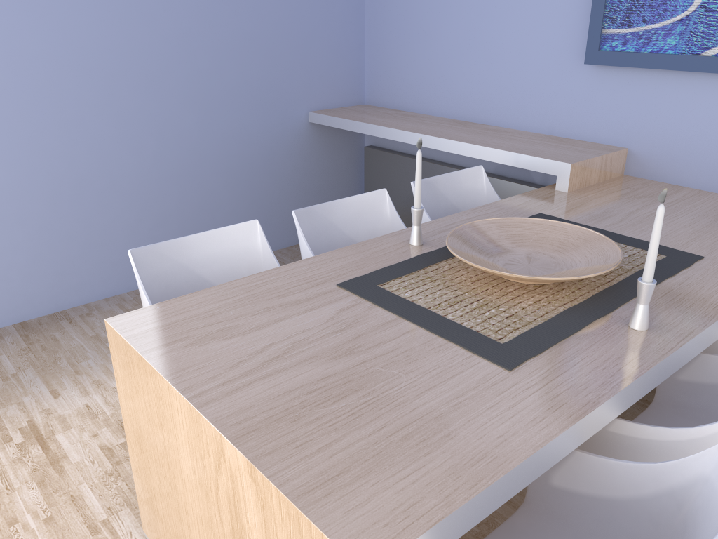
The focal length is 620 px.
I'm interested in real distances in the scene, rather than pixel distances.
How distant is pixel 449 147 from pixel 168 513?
83.0 inches

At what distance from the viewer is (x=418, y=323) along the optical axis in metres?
1.52

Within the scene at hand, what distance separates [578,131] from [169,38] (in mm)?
2084

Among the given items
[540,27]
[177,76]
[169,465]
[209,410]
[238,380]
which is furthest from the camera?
[177,76]

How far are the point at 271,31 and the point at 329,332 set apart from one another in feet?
8.33

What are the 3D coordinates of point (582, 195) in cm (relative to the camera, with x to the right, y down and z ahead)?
(92, -30, 256)

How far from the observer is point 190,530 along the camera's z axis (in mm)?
1455

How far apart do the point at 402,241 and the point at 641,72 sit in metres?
1.46

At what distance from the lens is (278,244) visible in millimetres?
3984

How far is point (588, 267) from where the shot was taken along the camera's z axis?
174 centimetres

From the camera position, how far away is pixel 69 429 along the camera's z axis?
230 centimetres

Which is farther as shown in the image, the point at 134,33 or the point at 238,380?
the point at 134,33

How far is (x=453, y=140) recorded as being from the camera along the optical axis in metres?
3.00

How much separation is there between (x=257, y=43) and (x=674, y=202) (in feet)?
7.55

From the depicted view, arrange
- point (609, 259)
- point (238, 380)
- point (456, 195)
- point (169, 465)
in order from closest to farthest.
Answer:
point (238, 380), point (169, 465), point (609, 259), point (456, 195)

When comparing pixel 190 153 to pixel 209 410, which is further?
pixel 190 153

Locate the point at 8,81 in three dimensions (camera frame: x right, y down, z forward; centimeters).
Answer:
(-155, -83, 275)

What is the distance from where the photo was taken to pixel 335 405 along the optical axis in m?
1.22

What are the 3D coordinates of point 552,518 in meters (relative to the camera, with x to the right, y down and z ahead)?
(0.42, 0.54, 1.34)

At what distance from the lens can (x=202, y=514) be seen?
135 centimetres

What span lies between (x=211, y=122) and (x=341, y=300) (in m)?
2.13

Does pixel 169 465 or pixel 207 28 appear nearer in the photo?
pixel 169 465

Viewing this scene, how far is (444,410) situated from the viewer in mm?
1201
